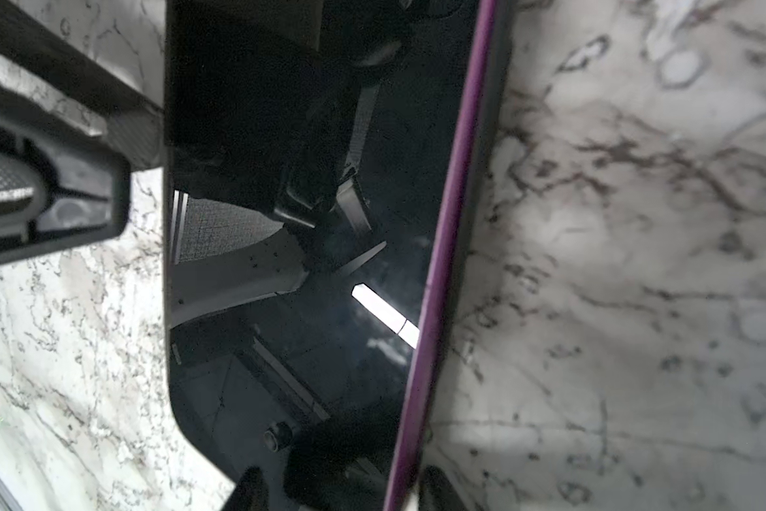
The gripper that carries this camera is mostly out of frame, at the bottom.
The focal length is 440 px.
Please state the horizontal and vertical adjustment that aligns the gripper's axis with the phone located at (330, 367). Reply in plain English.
It's 0.2 centimeters to the left and 2.1 centimeters up.
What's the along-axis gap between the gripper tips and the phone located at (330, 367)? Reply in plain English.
That'd be 1.4 centimeters.
